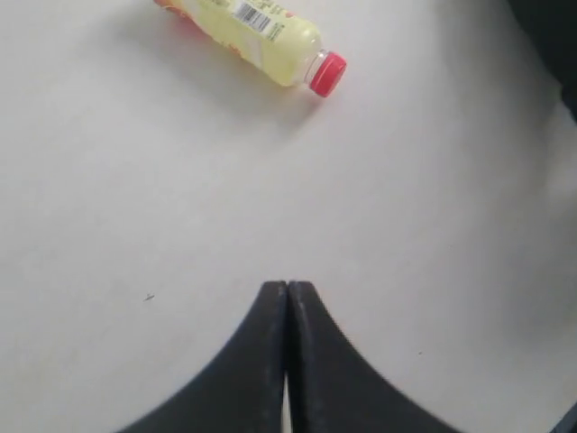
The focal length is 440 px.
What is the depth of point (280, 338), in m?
0.090
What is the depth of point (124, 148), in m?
0.430
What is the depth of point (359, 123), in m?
0.446
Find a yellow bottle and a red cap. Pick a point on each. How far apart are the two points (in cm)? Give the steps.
Yellow bottle: at (271, 38), depth ≈ 39.8 cm
Red cap: at (327, 77), depth ≈ 40.6 cm
Gap in the image plane ≈ 6.0 cm
Depth gap = 40.6 - 39.8 = 0.8 cm
Distance = √(gap in the image plane² + depth gap²) = √(6.0² + 0.8²) = 6.1 cm
